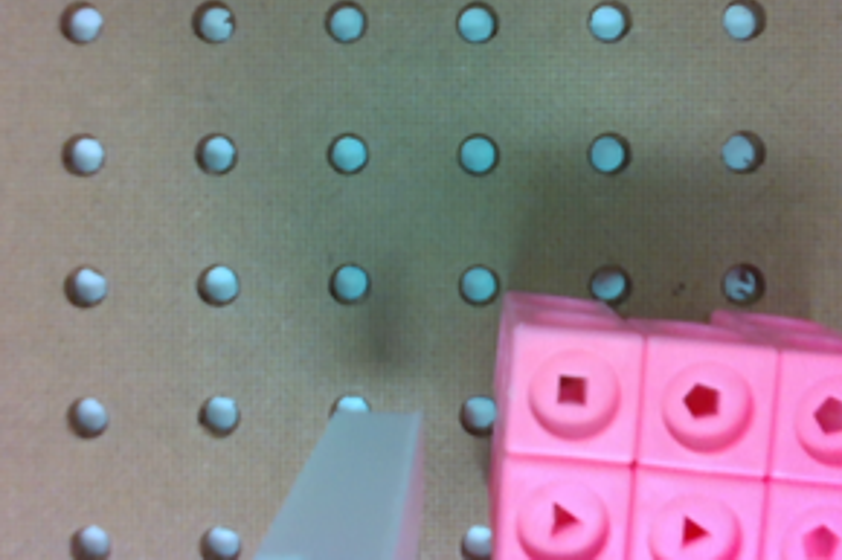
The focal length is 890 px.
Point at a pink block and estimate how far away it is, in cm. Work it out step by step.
Location: (689, 517)
Opposite edges: (634, 513), (759, 522)
Size in pixels = sqrt((759 - 634)**2 + (522 - 513)**2) = 125 px
Physical size ~ 1.9 cm
Distance = focal length * physical size / size in pixels = 890 * 1.9 / 125 = 13.5 cm
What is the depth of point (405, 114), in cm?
17.1
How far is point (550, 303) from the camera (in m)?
0.16
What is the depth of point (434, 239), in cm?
17.1
